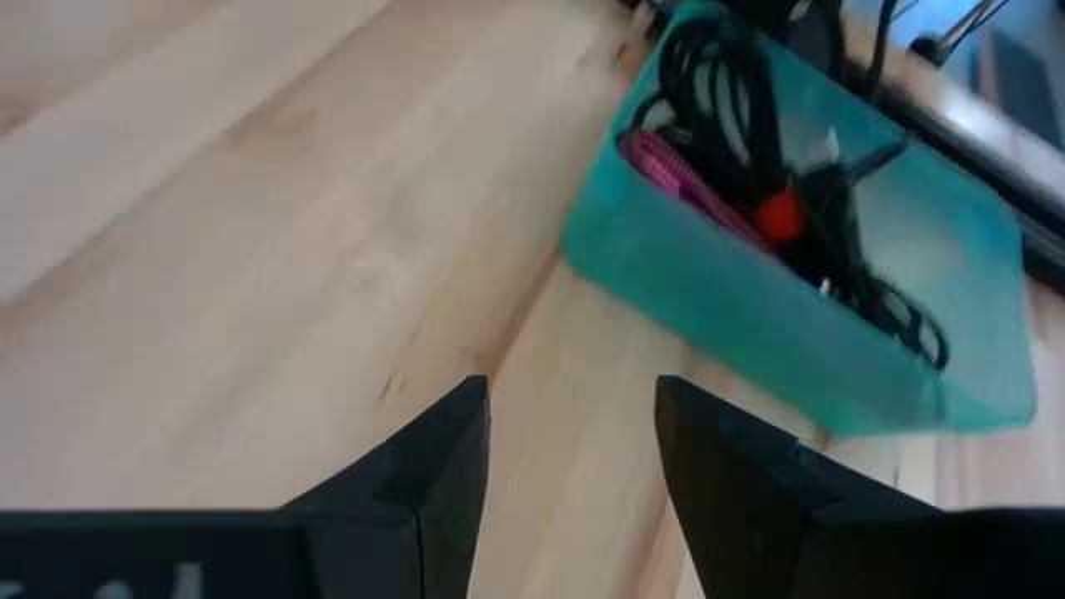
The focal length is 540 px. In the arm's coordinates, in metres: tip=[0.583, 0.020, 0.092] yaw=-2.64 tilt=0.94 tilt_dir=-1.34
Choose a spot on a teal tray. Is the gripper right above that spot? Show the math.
Teal tray: at (644, 247)
Going straight down, the gripper lands at: (471, 484)
Error right in the image ≈ 0.051 m
Error up in the image ≈ 0.081 m
Image right, in the arm's axes = (cos(yaw), sin(yaw)) = (cos(-2.64), sin(-2.64)) = (-0.877, -0.481)
Image up, in the arm's axes = (-sin(yaw), cos(yaw)) = (0.481, -0.877)
Move = error right × image right + error up × image up = 0.051 × (-0.877, -0.481) + 0.081 × (0.481, -0.877) = (-0.006, -0.096) m
Goal = tip + move = (0.583, 0.020) + (-0.006, -0.096) = (0.577, -0.076) m
Distance to move = √((-0.006)² + (-0.096)²) = 0.096 m
Lined up (within 0.02 m)? 0.096 ≥ 0.02, so no
